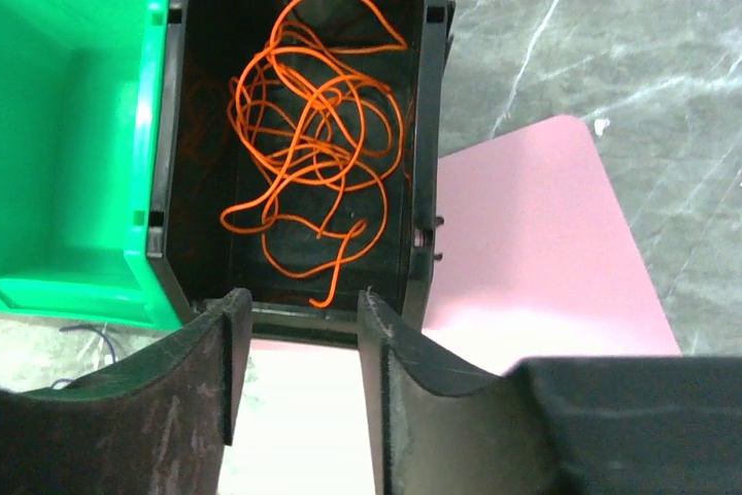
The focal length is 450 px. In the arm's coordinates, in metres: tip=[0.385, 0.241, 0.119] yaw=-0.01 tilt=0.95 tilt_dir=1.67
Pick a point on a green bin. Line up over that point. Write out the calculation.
Green bin: at (35, 185)
Going straight down, the gripper lands at: (342, 292)
Gap right in the picture ≈ -0.184 m
Gap up in the picture ≈ 0.064 m
Picture right, in the arm's axes = (cos(yaw), sin(yaw)) = (cos(-0.01), sin(-0.01)) = (1.000, -0.010)
Picture up, in the arm's axes = (-sin(yaw), cos(yaw)) = (0.010, 1.000)
Move = gap right · picture right + gap up · picture up = -0.184 · (1.000, -0.010) + 0.064 · (0.010, 1.000) = (-0.183, 0.066) m
Target = tip + move = (0.385, 0.241) + (-0.183, 0.066) = (0.202, 0.307) m
Distance to move = √((-0.183)² + 0.066²) = 0.195 m
Lined up to begin with (within 0.02 m)? 0.195 ≥ 0.02, so no
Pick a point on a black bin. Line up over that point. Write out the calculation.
Black bin: at (205, 179)
Going straight down, the gripper lands at: (342, 292)
Gap right in the picture ≈ -0.062 m
Gap up in the picture ≈ 0.056 m
Picture right, in the arm's axes = (cos(yaw), sin(yaw)) = (cos(-0.01), sin(-0.01)) = (1.000, -0.010)
Picture up, in the arm's axes = (-sin(yaw), cos(yaw)) = (0.010, 1.000)
Move = gap right · picture right + gap up · picture up = -0.062 · (1.000, -0.010) + 0.056 · (0.010, 1.000) = (-0.061, 0.057) m
Target = tip + move = (0.385, 0.241) + (-0.061, 0.057) = (0.324, 0.298) m
Distance to move = √((-0.061)² + 0.057²) = 0.083 m
Lined up to begin with (within 0.02 m)? 0.083 ≥ 0.02, so no
